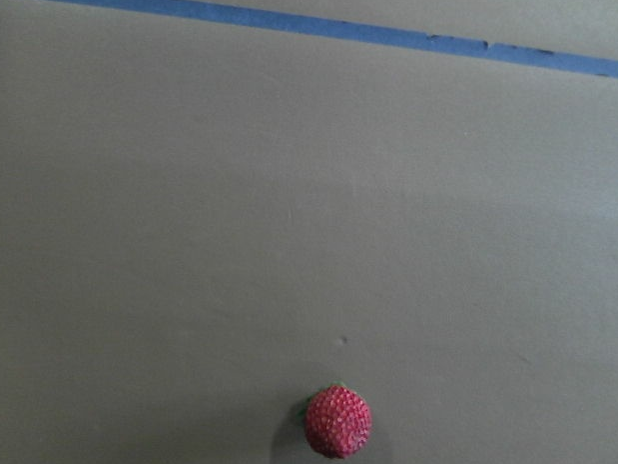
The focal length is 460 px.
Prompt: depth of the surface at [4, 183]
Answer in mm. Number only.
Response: 231

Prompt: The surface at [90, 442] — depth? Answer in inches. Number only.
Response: 8.7

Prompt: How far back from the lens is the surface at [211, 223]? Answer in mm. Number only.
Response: 234

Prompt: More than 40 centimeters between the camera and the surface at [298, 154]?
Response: no

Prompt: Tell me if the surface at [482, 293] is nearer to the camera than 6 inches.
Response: no

